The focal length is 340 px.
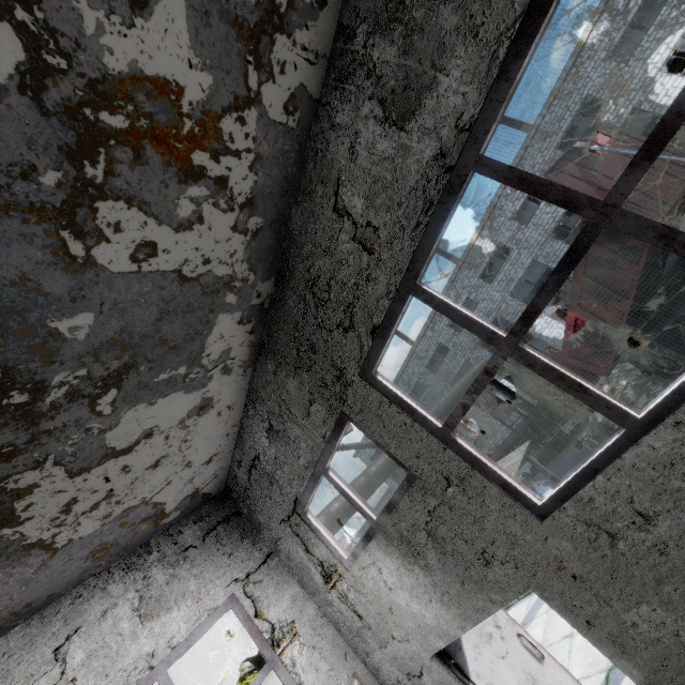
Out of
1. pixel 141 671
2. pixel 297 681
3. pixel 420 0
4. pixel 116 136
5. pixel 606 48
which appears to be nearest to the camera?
pixel 116 136

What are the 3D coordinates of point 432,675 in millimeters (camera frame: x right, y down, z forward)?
(1334, 4917, 5051)

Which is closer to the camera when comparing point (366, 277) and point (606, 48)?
point (366, 277)

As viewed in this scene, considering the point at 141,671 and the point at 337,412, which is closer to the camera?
the point at 337,412

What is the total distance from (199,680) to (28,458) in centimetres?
996

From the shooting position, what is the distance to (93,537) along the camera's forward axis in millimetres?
5285

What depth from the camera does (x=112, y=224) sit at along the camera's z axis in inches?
117

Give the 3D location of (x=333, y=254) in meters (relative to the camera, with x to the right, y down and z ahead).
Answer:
(-0.11, -1.08, 4.20)

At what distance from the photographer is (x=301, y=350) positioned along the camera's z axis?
500cm

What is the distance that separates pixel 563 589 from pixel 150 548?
6734 mm

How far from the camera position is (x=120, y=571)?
19.9 feet

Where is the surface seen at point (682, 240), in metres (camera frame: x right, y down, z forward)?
(2.36, -0.71, 2.38)

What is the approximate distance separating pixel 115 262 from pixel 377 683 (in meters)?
7.73

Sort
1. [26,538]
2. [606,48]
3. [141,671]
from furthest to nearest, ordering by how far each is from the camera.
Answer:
[606,48] → [141,671] → [26,538]

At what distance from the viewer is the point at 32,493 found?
3975 mm

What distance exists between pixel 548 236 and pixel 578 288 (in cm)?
1543

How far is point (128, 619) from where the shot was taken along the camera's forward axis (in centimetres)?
560

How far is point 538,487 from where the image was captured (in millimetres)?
15062

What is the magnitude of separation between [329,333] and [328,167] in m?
2.00

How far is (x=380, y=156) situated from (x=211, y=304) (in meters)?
2.63

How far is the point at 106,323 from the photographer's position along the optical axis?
11.3 ft

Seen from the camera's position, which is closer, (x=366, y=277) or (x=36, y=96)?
(x=36, y=96)

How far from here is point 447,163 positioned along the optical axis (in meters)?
3.14
